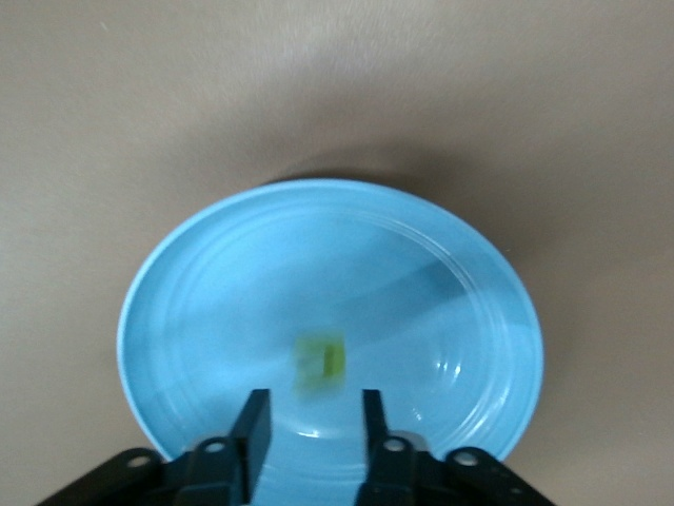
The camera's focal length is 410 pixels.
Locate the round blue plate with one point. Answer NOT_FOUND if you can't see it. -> 212,265
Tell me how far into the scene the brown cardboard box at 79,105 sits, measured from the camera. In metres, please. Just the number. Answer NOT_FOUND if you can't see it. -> NOT_FOUND
